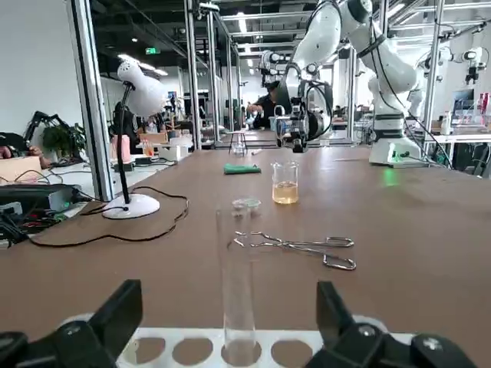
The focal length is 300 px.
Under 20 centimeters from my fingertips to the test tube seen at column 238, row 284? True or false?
False.

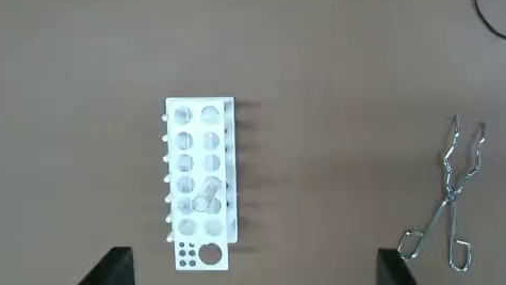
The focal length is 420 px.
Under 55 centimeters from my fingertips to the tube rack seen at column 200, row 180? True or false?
True.

